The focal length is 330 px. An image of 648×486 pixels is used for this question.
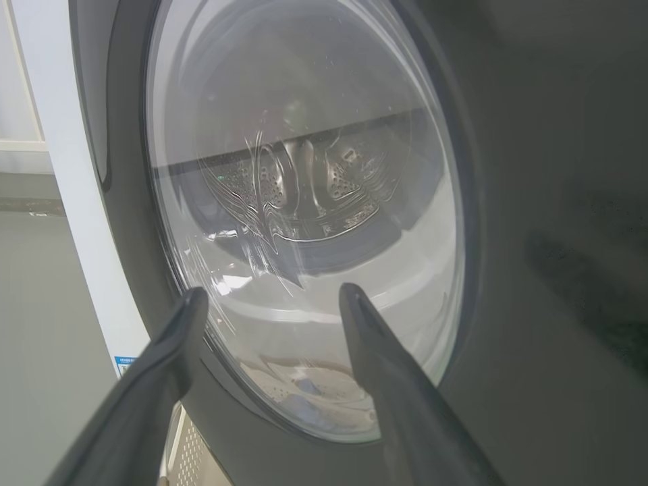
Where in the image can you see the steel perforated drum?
[310, 181]

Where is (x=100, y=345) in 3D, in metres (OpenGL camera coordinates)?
(-0.457, -0.212, -0.630)

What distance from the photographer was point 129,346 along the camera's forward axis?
464 millimetres

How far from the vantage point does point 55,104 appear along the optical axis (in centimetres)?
29.3

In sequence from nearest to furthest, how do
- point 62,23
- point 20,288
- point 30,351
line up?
point 62,23
point 30,351
point 20,288

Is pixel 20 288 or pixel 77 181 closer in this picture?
pixel 77 181

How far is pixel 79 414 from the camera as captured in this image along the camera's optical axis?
0.510 metres

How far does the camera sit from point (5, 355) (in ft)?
1.873

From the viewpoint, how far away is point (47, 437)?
0.470 metres

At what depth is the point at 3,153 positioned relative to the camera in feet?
3.358

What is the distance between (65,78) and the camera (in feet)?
0.925

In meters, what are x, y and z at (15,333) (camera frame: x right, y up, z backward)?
(-0.648, -0.192, -0.615)

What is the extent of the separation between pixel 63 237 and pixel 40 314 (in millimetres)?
351

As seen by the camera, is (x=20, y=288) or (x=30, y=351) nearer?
(x=30, y=351)

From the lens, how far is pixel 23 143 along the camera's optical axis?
98.8 centimetres

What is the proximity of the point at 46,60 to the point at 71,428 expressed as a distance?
54.7 centimetres

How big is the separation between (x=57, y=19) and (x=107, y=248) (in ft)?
0.796

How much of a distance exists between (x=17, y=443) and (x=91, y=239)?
1.255 feet
